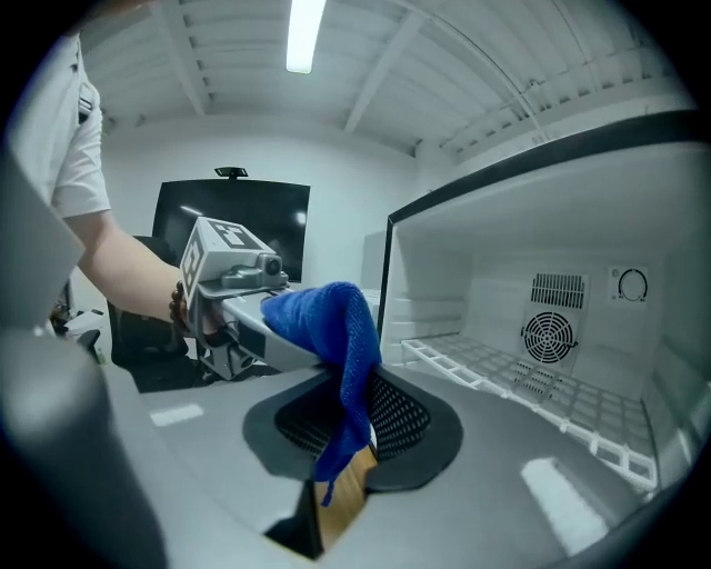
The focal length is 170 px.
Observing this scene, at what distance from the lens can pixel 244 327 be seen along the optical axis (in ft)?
0.344

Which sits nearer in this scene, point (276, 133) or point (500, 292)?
point (500, 292)

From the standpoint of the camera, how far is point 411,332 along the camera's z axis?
0.945ft

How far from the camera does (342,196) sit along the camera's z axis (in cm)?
160.5

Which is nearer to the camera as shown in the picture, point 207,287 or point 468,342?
point 207,287

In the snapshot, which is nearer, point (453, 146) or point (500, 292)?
point (500, 292)

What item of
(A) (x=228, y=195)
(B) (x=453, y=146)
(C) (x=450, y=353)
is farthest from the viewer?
(B) (x=453, y=146)

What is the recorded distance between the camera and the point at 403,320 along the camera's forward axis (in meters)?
0.280

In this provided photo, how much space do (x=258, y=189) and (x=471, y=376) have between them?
1.441 metres

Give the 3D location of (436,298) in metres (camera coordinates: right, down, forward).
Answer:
(0.146, 0.032, 0.300)

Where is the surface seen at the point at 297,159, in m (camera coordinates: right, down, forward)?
(-0.628, -1.240, 1.430)

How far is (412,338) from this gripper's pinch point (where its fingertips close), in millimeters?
217

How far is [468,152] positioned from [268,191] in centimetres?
245.8

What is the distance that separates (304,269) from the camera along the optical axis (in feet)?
5.004

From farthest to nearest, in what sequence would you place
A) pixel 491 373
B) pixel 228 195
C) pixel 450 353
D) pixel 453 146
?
1. pixel 453 146
2. pixel 228 195
3. pixel 450 353
4. pixel 491 373

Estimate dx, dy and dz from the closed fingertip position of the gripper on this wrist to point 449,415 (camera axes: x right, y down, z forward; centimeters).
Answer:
(4.1, -0.3, -5.8)

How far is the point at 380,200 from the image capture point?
1.737 metres

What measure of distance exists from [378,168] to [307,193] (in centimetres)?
106.7

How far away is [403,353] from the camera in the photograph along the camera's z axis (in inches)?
11.32

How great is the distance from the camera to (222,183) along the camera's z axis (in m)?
0.930

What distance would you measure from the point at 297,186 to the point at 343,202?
0.604m

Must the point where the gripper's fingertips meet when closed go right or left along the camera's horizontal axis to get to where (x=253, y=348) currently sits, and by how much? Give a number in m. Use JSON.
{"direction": "left", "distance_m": 0.069}

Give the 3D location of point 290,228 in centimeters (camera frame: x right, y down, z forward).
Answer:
(-48.5, -37.5, 111.1)

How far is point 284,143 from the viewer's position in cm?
137.3

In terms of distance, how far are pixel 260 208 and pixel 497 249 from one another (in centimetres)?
131.2

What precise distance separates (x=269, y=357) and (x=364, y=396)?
2.73 inches

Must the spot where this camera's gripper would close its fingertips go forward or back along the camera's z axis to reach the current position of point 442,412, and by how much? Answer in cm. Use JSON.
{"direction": "back", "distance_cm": 5.6}
